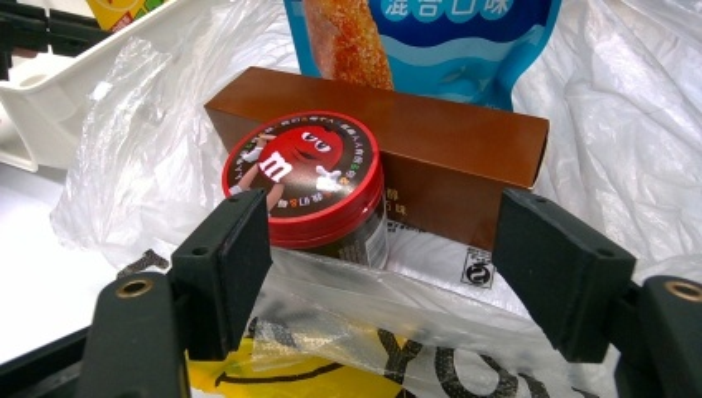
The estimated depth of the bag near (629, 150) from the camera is 0.140 m.
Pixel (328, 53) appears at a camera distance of 0.213 m.
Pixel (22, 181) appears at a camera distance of 0.280 m.
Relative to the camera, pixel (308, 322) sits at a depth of 0.129 m.
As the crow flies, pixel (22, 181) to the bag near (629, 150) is 0.393 m.
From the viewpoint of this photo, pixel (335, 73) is 0.219 m away.
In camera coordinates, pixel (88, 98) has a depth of 0.240 m.
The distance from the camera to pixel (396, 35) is 0.177 m.
